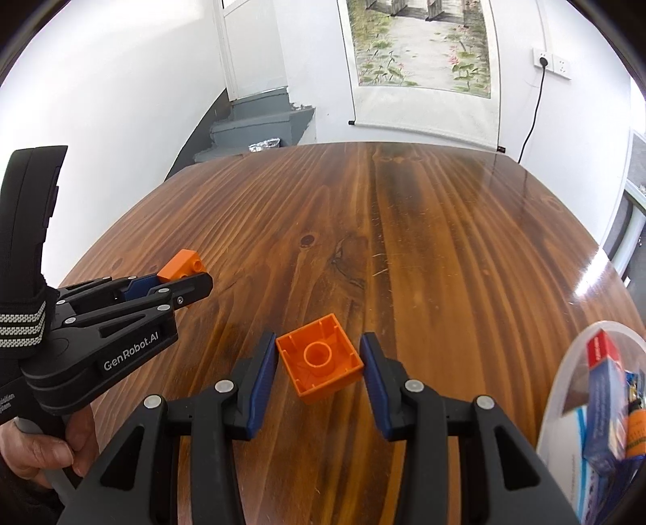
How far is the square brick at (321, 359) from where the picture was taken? Roughly 4.3 inches.
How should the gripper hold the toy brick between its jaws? Squeeze it gently but firmly on opposite sides so it doesn't slip or twist.
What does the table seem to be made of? Glossy, varnished wood.
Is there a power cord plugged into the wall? Yes, a black one.
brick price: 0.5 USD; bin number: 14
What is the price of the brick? The brick's price is 0.5 USD.
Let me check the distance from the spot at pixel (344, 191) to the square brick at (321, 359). Around 11.2 inches, point to point.
